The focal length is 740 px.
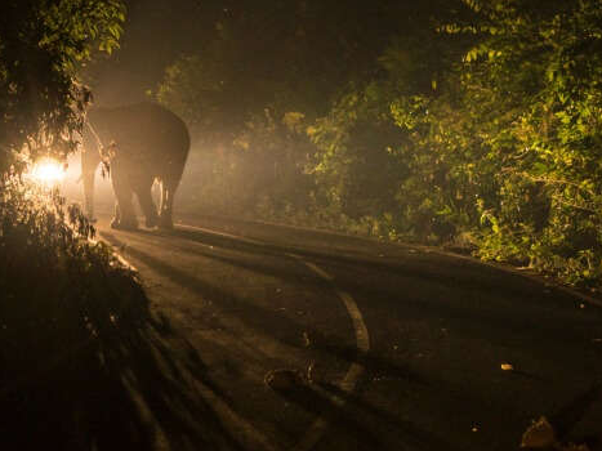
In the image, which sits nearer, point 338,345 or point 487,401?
point 487,401

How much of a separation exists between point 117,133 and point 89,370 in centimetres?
1221

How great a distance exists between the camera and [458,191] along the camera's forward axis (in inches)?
646

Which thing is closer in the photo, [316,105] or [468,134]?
[468,134]

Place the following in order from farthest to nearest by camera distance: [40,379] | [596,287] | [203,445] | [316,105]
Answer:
1. [316,105]
2. [596,287]
3. [40,379]
4. [203,445]

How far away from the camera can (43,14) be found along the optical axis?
7.82 m

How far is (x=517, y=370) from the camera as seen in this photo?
21.8 ft

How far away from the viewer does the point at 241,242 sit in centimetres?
1542

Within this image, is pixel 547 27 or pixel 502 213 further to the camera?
pixel 502 213

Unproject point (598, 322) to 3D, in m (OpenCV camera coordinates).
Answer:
(3.40, 1.11, 8.41)

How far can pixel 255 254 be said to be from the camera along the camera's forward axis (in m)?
13.7

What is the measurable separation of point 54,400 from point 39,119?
3.34m

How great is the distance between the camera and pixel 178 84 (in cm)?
2900

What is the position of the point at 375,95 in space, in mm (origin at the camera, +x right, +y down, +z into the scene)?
(2035, -3525, 19978)

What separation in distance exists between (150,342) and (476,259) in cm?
738

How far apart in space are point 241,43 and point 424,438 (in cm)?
2229

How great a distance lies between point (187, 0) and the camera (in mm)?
30353

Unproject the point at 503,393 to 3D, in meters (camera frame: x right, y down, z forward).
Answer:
(1.65, 1.37, 6.02)

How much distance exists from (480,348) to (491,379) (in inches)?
37.4

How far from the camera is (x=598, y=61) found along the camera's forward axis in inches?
432

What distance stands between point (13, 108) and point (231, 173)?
19.2 m

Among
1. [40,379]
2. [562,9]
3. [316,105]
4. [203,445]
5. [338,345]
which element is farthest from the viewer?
[316,105]

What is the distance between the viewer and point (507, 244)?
1306 centimetres
